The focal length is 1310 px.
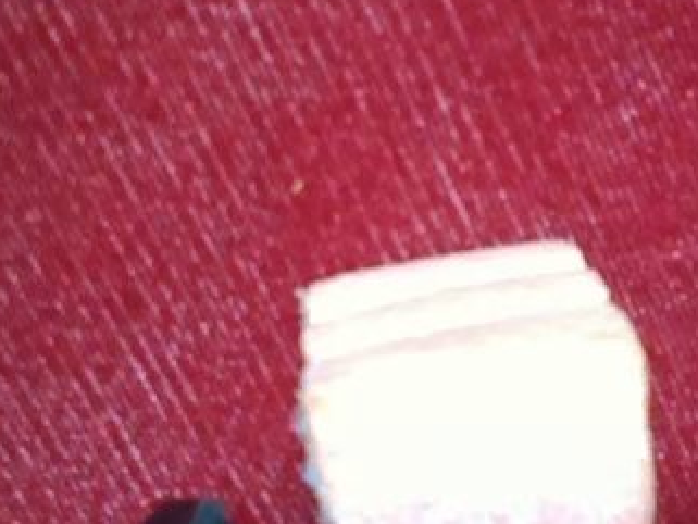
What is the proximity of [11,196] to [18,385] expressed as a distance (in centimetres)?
1.9

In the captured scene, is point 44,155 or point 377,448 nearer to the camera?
point 377,448

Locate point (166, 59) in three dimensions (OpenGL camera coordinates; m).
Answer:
(-0.017, 0.019, -0.126)

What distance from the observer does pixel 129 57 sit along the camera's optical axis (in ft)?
0.41

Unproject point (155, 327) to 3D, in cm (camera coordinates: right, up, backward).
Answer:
(-1.9, -0.6, -13.2)

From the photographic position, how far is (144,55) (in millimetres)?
126

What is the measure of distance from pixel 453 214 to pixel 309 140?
16 millimetres

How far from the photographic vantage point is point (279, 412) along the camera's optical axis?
134 millimetres

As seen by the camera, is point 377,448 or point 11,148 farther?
point 11,148

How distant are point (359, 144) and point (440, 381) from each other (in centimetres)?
3.4

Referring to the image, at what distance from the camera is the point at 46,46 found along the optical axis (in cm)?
12.6

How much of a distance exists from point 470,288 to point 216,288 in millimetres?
27

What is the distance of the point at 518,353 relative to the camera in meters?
0.10

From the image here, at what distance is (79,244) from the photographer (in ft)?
0.42

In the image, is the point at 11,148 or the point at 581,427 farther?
the point at 11,148

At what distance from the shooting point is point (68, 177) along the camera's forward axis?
0.13m

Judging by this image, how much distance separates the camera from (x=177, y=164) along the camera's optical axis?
0.13m

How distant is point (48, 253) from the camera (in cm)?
13.0

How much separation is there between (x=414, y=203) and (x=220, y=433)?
0.101 feet

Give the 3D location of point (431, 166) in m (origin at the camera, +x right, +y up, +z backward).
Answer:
(0.008, 0.009, -0.129)

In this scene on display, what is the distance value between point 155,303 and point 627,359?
50mm
